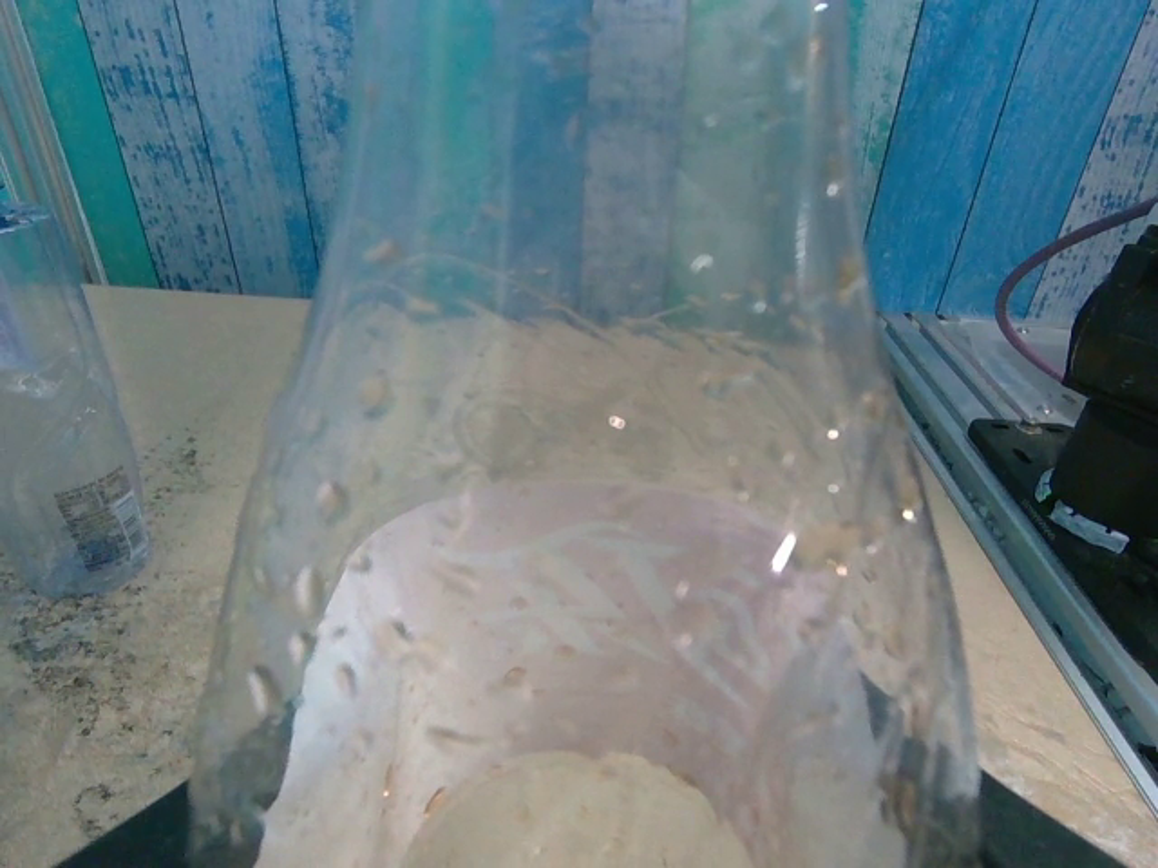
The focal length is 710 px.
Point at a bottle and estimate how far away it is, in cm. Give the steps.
Location: (75, 537)
Endpoints: (74, 259), (74, 594)
Size in pixels = 594 − 259 = 335 px
Real size ≈ 14.0 cm
Depth = focal length × real size ÷ size in pixels = 710 × 14.0 ÷ 335 = 29.7 cm
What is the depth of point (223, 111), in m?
0.58
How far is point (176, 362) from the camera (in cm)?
48.9
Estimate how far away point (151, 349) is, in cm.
50.3
